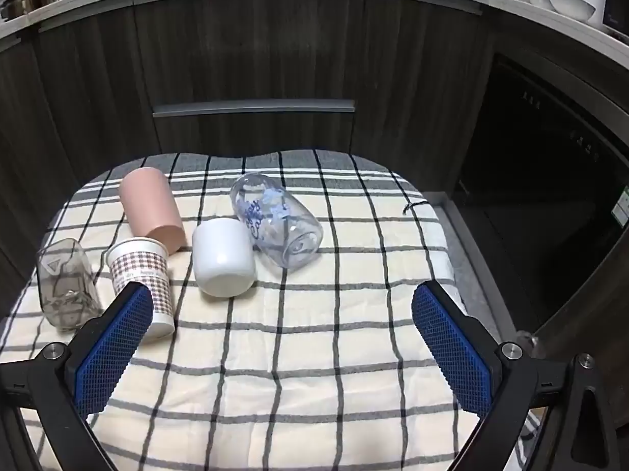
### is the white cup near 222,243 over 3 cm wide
Yes

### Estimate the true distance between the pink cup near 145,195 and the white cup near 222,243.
13.1 cm

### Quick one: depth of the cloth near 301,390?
24.8 cm

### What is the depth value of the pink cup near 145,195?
36.6 cm

